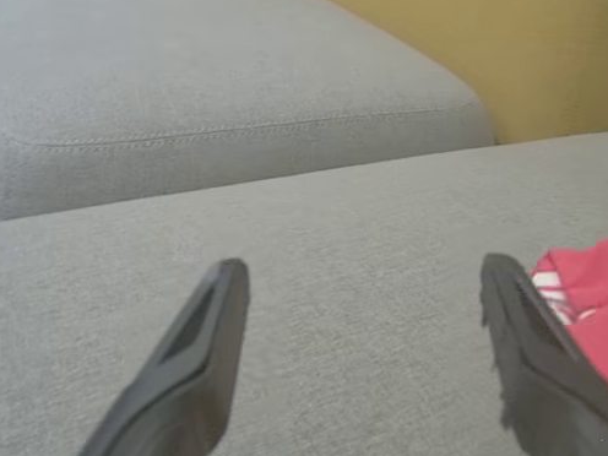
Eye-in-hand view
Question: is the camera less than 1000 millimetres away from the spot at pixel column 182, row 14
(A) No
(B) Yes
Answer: B

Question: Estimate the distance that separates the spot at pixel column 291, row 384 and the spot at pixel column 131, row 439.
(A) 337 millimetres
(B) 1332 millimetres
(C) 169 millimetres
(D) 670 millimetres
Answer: C

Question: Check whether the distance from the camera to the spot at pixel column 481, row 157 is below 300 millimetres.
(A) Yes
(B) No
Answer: B

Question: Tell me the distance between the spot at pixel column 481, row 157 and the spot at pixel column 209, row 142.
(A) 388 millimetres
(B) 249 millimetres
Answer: B

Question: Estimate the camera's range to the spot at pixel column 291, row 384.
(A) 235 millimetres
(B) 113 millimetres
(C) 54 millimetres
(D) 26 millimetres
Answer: A

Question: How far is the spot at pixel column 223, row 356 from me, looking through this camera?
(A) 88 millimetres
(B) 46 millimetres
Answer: A

